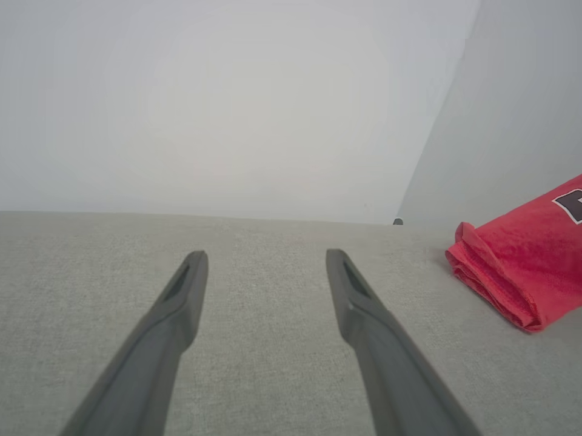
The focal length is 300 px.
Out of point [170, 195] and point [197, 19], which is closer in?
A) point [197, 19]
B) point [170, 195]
A

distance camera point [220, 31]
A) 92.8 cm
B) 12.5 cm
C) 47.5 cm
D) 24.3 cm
C

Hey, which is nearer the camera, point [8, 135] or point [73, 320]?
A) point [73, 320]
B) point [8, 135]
A

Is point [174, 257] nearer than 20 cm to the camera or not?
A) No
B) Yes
A

